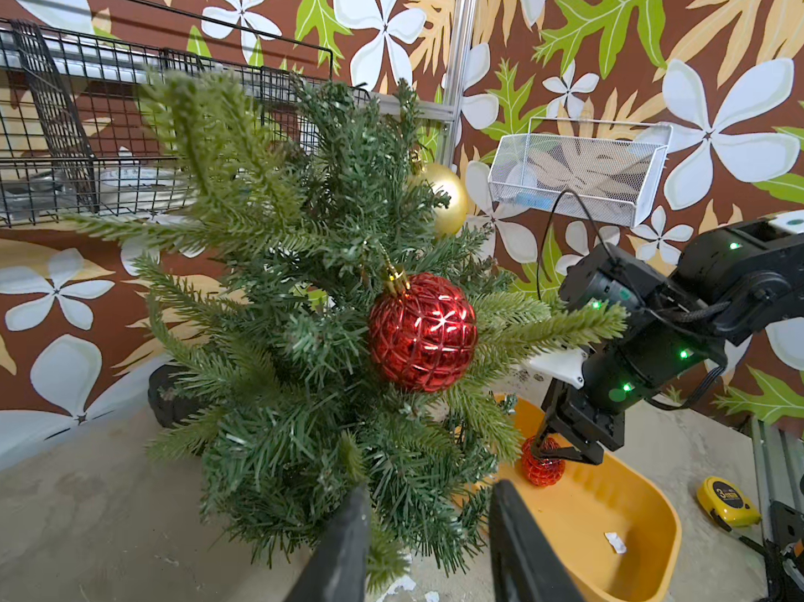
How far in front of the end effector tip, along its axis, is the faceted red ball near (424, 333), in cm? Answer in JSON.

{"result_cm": 7.4}

